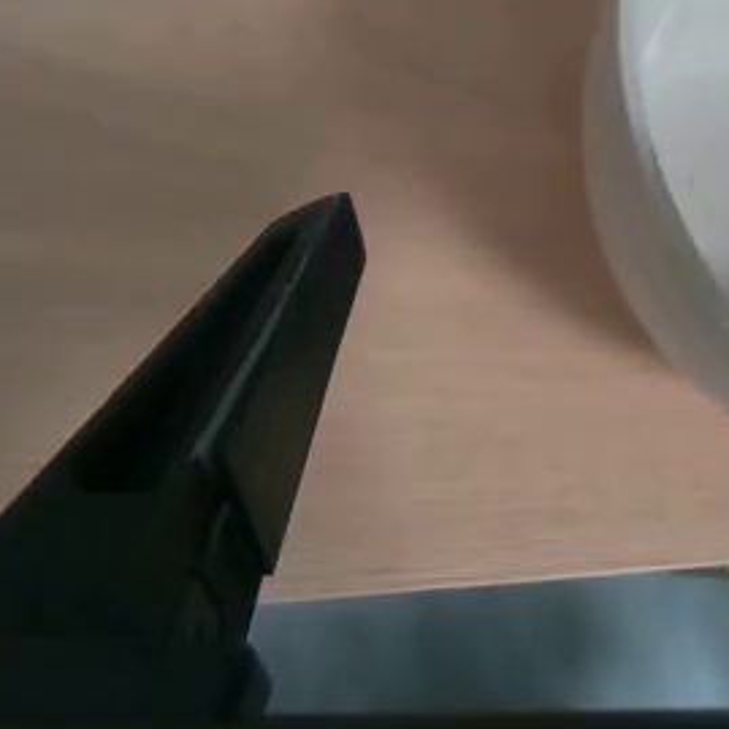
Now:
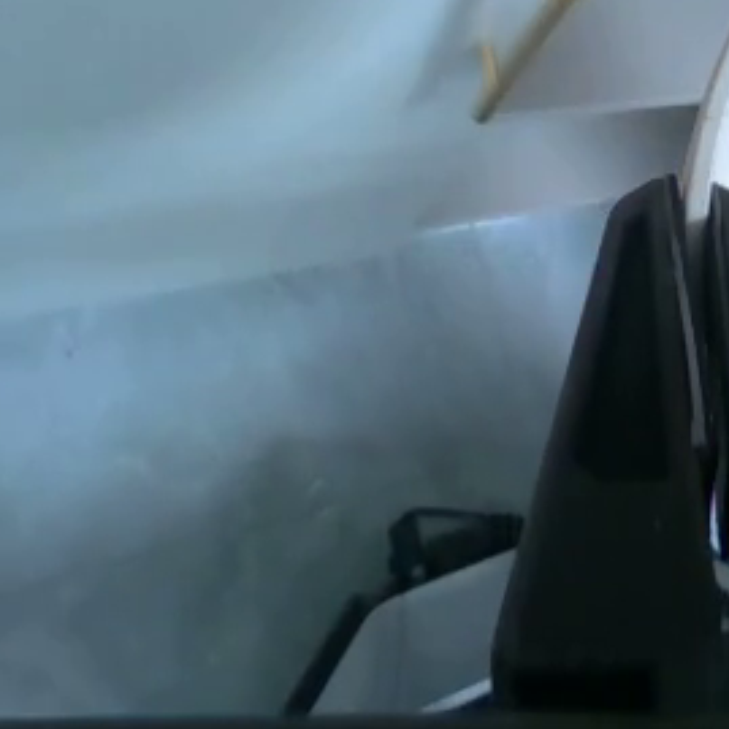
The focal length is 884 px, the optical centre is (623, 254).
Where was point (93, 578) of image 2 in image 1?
out of view
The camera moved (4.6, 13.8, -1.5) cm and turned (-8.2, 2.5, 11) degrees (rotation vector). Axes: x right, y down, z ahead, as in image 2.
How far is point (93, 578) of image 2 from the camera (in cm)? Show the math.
Match in image 1: out of view, so can't triangulate
Estimated depth ≈ 78.8 cm
